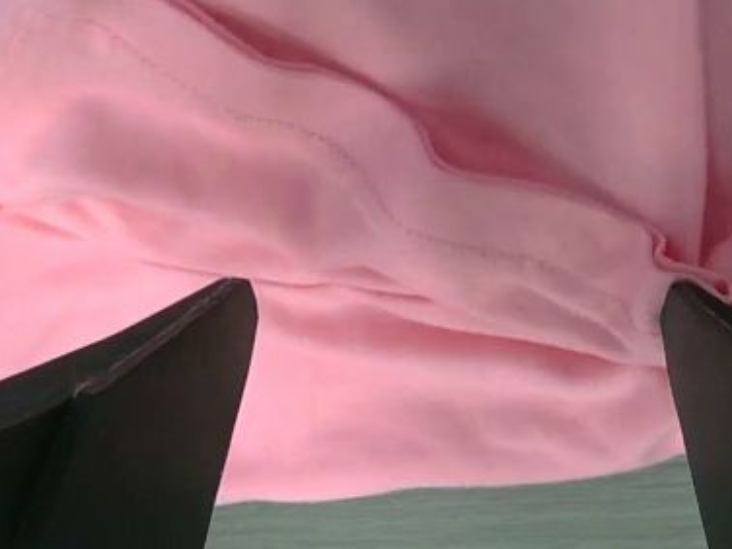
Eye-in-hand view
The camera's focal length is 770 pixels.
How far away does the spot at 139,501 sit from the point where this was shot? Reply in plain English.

Approximately 4.3 inches.

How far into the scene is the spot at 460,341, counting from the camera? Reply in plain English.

It's roughly 7.3 inches from the lens.

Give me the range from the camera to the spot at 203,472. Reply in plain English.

It's about 5.2 inches away.

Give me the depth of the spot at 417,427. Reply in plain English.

8.2 inches, roughly.

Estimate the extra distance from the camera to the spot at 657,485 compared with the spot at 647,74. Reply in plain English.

by 2.6 inches

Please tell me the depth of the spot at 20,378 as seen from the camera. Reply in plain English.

Maybe 4.0 inches.

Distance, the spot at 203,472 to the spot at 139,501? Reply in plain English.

It comes to 1.0 inches.

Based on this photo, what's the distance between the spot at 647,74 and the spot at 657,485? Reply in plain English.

~4.6 inches

